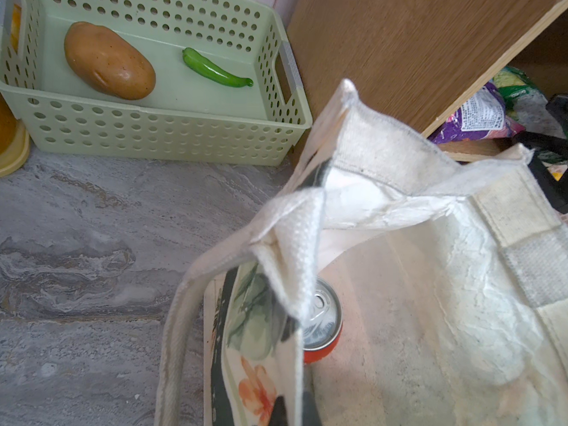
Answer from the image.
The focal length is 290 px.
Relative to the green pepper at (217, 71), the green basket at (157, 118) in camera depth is closer.
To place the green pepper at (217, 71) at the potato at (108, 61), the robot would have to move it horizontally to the left in the image.
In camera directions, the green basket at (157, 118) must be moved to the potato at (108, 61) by 66 millimetres to the left, 70 millimetres up and 28 millimetres forward.
